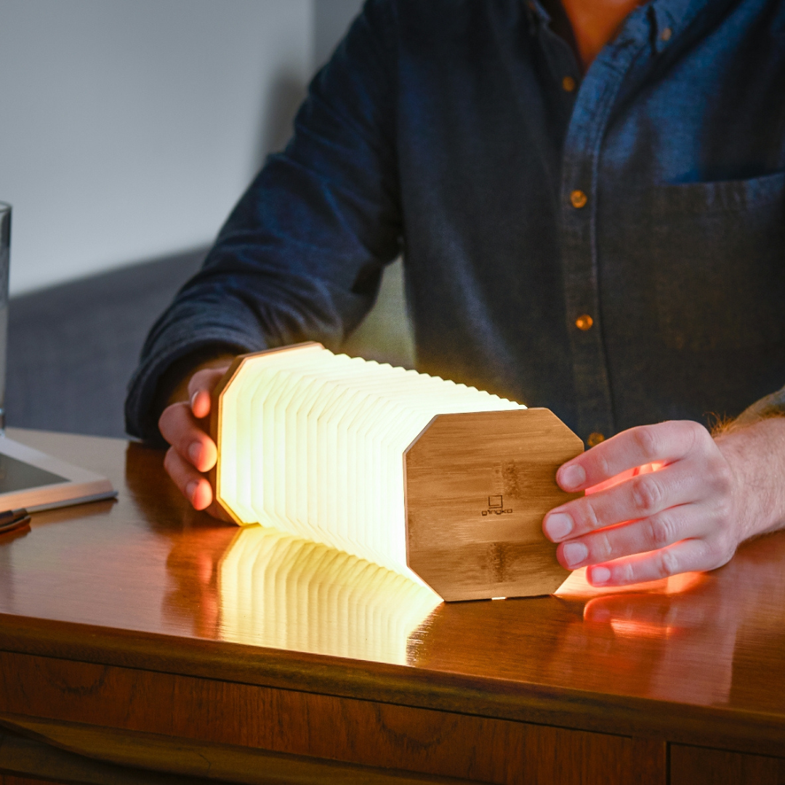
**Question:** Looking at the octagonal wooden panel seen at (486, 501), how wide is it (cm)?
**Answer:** ~10.7 centimeters

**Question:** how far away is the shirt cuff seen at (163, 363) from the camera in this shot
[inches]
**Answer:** ~43.9 inches

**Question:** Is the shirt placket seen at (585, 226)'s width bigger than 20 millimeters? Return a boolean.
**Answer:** true

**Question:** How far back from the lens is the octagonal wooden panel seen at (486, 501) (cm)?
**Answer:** ~76.2 centimeters

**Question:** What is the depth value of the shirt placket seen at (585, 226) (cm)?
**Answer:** ~127.7 centimeters

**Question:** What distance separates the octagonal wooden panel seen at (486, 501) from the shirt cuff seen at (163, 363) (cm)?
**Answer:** ~43.4 centimeters

